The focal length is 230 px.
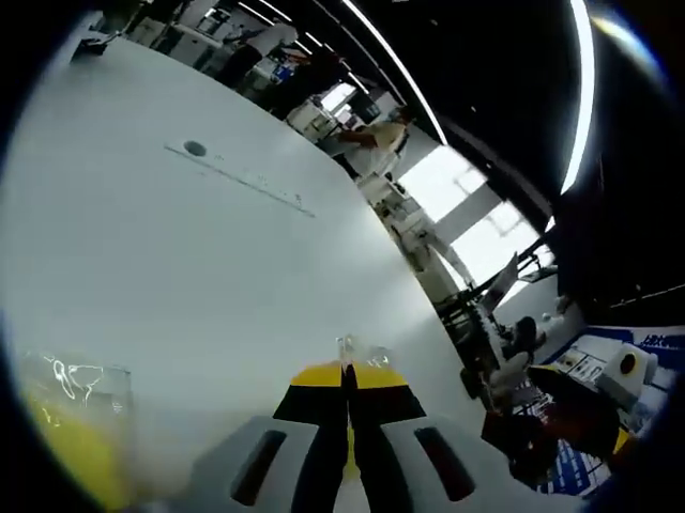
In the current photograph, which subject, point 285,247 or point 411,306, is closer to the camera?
point 285,247

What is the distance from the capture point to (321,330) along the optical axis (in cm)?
24.0

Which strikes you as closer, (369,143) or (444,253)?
(369,143)

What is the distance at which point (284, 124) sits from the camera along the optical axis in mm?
774

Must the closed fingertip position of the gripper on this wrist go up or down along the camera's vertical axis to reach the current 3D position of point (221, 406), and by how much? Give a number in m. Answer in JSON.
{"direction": "down", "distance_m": 0.050}

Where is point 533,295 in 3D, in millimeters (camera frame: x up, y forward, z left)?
(-769, 3297, -3686)

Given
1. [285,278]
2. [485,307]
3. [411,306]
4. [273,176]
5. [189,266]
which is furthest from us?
[485,307]

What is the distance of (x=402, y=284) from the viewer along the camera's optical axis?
57.6cm

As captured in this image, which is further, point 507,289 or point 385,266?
point 507,289

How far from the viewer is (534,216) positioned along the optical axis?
11.514 ft

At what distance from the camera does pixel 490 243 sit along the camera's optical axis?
4103mm

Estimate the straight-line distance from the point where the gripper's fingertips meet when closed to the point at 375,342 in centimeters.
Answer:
19.9

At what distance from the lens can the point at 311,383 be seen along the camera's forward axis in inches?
3.27

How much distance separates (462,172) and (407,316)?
5.446 m

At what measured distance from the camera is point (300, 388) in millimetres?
78

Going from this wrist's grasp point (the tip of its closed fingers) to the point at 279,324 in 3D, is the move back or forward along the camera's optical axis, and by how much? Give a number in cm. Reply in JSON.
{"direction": "forward", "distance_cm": 7.9}

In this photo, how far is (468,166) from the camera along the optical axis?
4.639m

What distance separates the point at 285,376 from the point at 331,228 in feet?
1.070

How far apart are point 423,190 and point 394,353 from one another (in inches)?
213.60

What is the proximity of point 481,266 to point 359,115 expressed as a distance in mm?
3709

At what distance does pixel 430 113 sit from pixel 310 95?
10.284 ft

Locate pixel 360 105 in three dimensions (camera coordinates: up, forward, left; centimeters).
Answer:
(236.8, 297.6, -21.1)

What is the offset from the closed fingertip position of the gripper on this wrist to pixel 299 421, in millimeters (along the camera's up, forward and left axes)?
(-3, -66, 13)

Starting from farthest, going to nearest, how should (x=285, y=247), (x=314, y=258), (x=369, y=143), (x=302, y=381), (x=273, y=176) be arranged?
(x=369, y=143) → (x=273, y=176) → (x=314, y=258) → (x=285, y=247) → (x=302, y=381)

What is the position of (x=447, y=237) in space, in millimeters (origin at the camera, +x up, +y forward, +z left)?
(413, 4626, -2221)

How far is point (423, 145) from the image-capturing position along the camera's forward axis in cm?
538.4

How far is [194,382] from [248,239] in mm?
171
